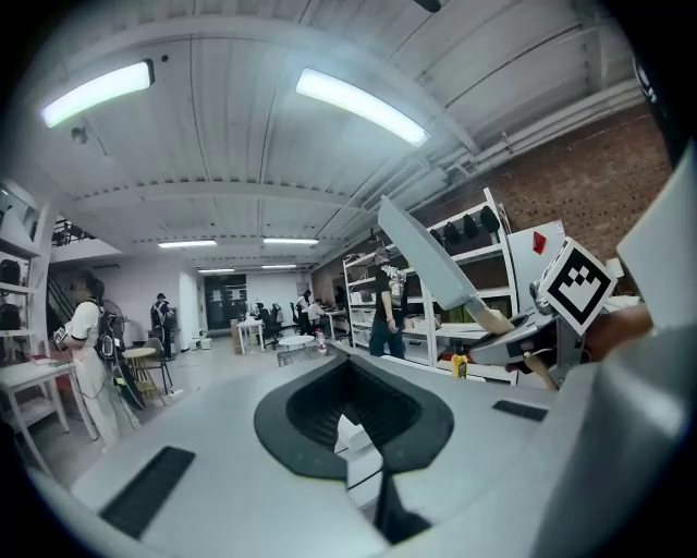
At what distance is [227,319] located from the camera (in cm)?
544.1

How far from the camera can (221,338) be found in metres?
5.346

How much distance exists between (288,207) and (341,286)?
8.924 ft

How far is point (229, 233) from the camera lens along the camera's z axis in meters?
3.365

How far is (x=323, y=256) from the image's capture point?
6.024 m

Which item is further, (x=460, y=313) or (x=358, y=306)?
(x=358, y=306)

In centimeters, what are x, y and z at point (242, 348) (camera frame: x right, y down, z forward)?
(-259.6, 179.2, 352.5)

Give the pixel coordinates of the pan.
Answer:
(426, 262)

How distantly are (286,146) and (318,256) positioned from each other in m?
4.575

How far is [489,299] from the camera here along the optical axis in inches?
59.34

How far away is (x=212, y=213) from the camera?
95.78 inches

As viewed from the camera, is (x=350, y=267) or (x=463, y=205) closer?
(x=463, y=205)

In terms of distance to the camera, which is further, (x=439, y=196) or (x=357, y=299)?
(x=357, y=299)

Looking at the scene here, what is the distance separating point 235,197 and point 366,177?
2105mm

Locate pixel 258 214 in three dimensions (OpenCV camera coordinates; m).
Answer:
(-1.669, -1.199, 2.813)

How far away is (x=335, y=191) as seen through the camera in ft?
8.384

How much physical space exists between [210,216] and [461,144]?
4184mm

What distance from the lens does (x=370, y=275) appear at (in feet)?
12.677
